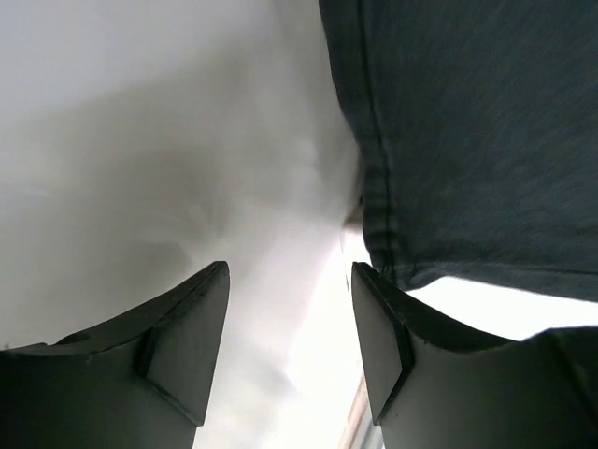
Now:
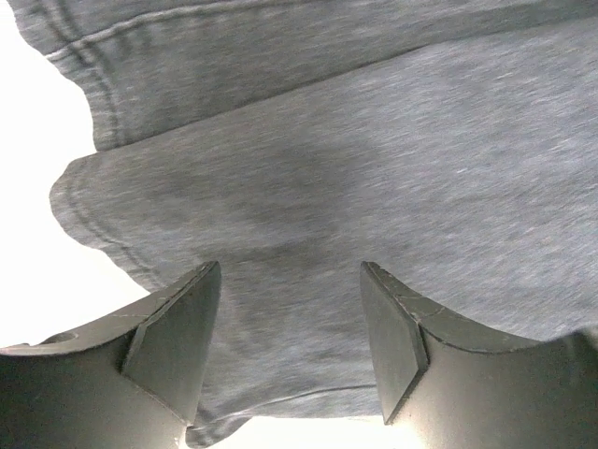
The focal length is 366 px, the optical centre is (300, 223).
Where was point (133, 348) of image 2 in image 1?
on the gripper
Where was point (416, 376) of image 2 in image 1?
on the gripper
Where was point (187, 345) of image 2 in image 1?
on the gripper
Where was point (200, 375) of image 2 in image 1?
on the gripper
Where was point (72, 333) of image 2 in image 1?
on the gripper
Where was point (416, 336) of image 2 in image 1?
on the gripper
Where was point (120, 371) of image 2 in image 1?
on the gripper
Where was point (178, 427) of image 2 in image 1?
on the gripper
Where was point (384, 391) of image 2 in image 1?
on the gripper
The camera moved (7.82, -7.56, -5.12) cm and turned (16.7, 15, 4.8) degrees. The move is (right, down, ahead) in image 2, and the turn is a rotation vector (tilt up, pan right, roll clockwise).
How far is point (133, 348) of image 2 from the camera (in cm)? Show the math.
In image 1: it moves with the camera, so can't triangulate
Estimated depth ~ 7.4 cm
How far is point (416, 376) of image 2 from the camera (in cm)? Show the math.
In image 1: it moves with the camera, so can't triangulate
Estimated depth ~ 7.4 cm
